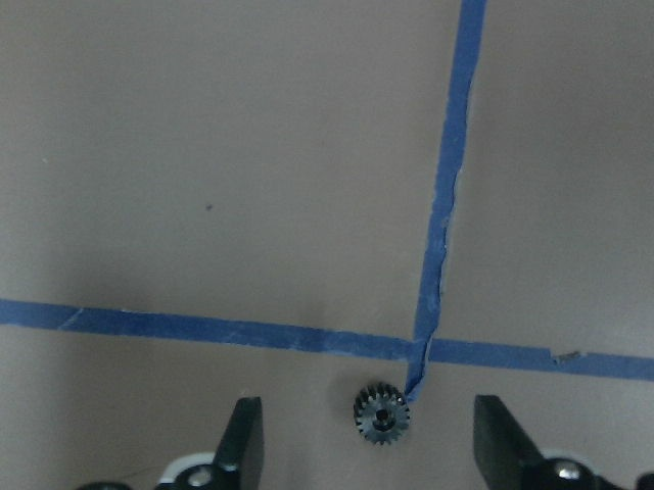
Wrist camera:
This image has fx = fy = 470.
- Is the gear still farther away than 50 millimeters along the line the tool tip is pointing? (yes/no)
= no
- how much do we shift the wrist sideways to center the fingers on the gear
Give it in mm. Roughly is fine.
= right: 8
